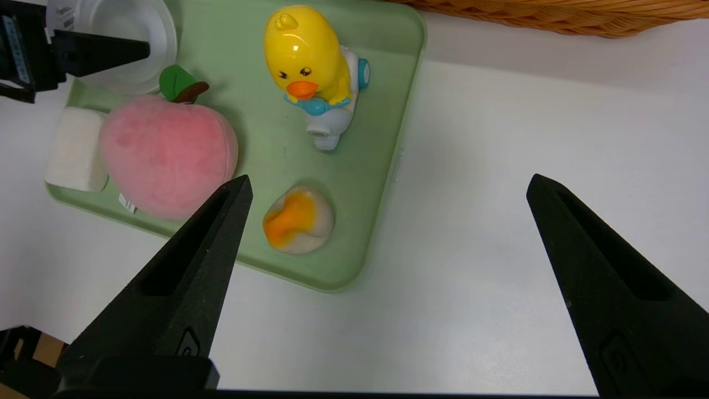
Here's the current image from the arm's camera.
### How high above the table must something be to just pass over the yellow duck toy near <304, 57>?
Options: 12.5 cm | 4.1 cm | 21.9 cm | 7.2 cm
12.5 cm

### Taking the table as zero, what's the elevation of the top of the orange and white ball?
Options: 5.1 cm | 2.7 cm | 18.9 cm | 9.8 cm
5.1 cm

